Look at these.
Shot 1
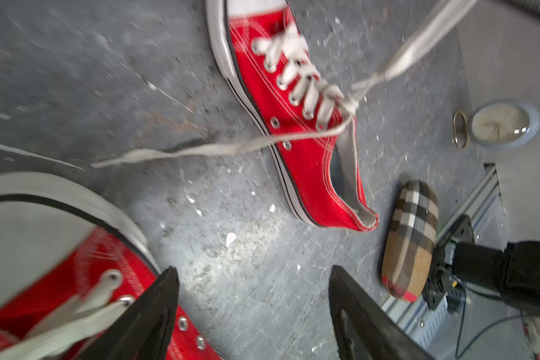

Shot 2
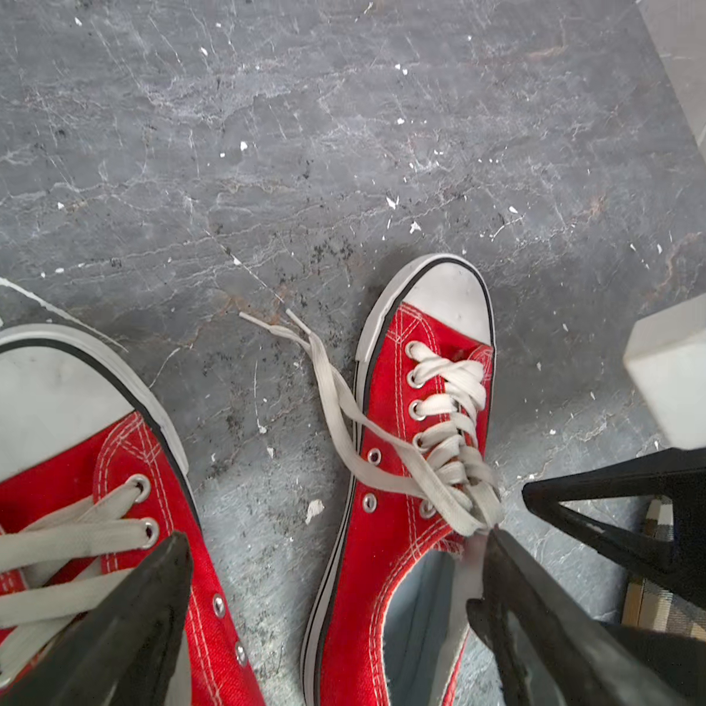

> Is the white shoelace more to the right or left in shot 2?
right
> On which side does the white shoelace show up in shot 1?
left
